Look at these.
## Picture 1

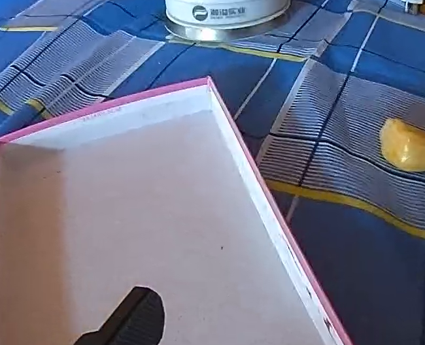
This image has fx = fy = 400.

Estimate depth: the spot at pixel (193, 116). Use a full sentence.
The range from the camera to the spot at pixel (193, 116) is 31.5 cm.
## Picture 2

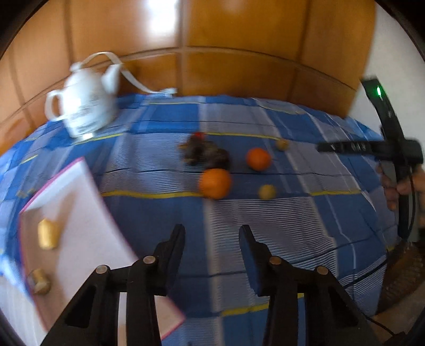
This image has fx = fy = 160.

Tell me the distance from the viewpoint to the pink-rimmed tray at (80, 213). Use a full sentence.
The z-distance from the camera to the pink-rimmed tray at (80, 213) is 18.7 cm.
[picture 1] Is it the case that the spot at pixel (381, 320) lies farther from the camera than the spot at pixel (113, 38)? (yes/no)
No
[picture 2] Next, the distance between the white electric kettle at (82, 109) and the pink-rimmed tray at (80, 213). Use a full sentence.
The segment joining the white electric kettle at (82, 109) and the pink-rimmed tray at (80, 213) has a length of 24.0 cm.
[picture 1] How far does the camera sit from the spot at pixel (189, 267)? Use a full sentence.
The spot at pixel (189, 267) sits 22.8 cm from the camera.
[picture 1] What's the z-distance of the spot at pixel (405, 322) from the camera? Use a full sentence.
The z-distance from the camera to the spot at pixel (405, 322) is 18.5 cm.
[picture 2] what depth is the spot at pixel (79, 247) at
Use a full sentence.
The estimated depth of the spot at pixel (79, 247) from the camera is 15.6 cm.
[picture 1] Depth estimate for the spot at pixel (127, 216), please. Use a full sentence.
Measured from the camera, the spot at pixel (127, 216) is 25.9 cm away.
